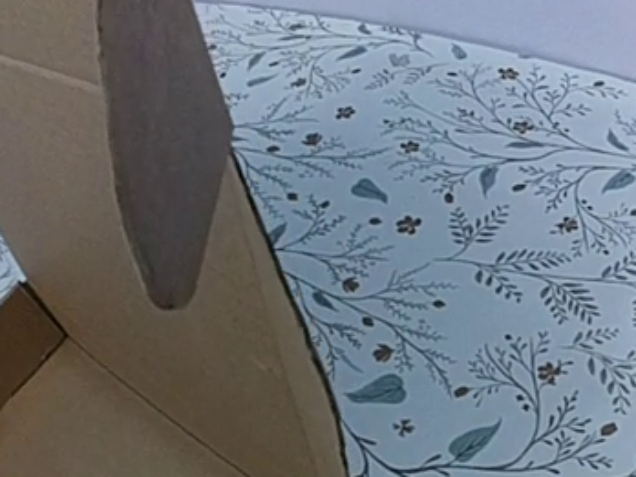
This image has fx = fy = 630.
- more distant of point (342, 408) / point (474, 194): point (474, 194)
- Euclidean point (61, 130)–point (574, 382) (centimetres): 28.3
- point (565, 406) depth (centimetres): 31.0
